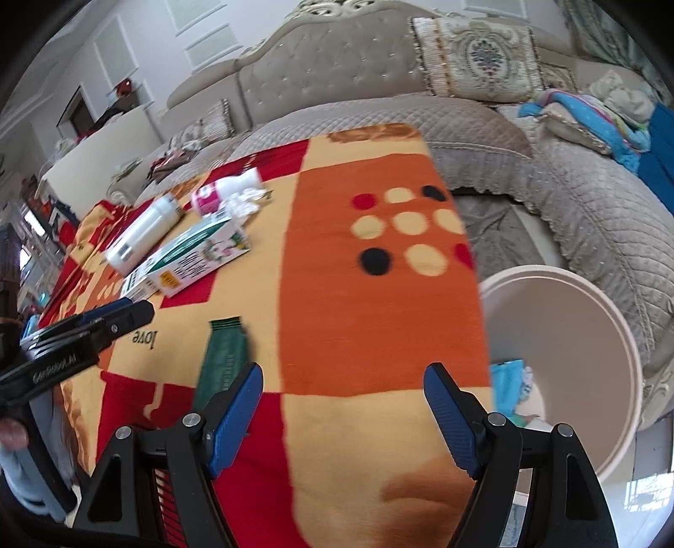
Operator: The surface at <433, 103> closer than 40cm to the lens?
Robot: No.
